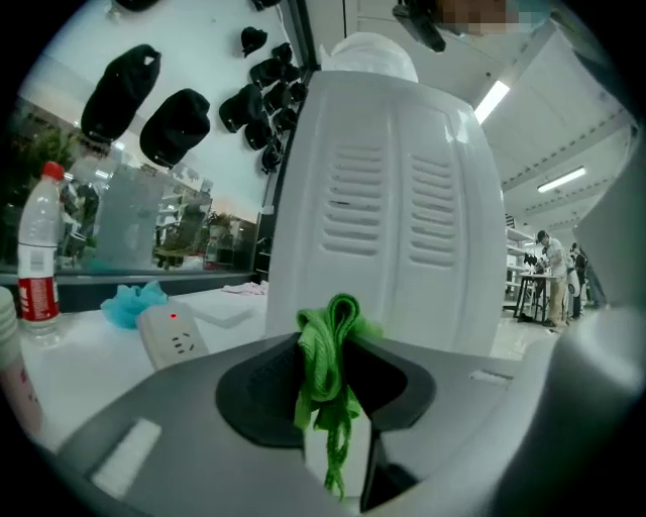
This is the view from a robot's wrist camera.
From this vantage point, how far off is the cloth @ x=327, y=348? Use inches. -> Looks like 3.4 in.
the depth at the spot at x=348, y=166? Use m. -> That's 0.137 m.
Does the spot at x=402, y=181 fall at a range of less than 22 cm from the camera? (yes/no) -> Yes
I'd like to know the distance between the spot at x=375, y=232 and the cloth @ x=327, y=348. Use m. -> 0.103 m or so.
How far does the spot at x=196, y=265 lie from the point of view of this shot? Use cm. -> Looks like 52.9 cm.
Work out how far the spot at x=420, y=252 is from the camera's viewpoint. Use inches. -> It's about 5.0 in away.
